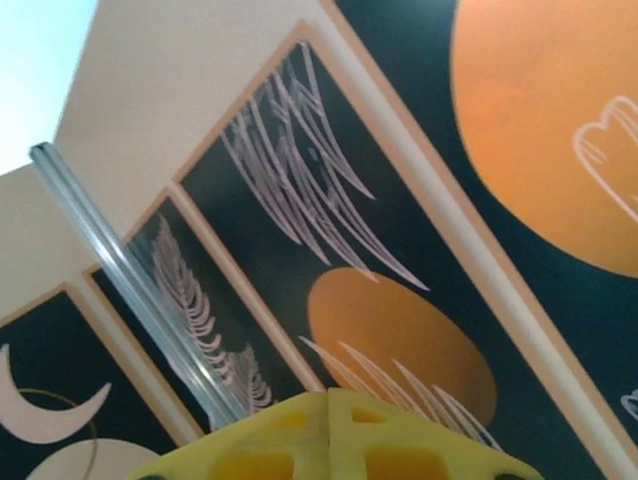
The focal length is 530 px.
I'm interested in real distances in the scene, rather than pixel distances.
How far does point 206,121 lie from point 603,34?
15.59 inches

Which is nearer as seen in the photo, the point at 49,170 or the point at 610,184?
the point at 610,184

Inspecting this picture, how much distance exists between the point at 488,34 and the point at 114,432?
76.6 centimetres

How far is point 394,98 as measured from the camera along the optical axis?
15.99 inches

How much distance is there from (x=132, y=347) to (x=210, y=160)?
16.27 inches

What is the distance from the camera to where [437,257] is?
18.05 inches

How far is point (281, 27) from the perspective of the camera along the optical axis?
44.0 cm

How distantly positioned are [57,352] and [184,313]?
19.6 centimetres

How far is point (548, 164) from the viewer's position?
35.4 cm

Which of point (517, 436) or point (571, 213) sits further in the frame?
point (517, 436)

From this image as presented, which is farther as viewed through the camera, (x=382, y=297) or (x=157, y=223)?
(x=157, y=223)

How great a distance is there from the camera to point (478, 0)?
0.329 meters

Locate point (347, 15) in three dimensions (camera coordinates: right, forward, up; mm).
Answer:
(21, 395, 170)

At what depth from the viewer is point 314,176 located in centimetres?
50.6

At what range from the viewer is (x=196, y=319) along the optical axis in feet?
2.749

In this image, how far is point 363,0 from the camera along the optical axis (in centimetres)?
38.0

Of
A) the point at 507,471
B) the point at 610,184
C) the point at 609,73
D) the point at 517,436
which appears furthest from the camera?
the point at 517,436

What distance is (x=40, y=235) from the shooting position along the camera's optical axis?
2.742ft

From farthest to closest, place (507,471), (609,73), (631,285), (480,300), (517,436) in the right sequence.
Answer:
(517,436), (480,300), (631,285), (609,73), (507,471)

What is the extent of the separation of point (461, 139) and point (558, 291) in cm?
13.5

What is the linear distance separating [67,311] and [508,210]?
70.1 centimetres

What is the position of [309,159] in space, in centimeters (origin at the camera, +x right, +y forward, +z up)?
(-0.9, 49.8, 7.6)

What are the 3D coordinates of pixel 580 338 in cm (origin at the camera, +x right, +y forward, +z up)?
(20.0, 40.7, -7.5)
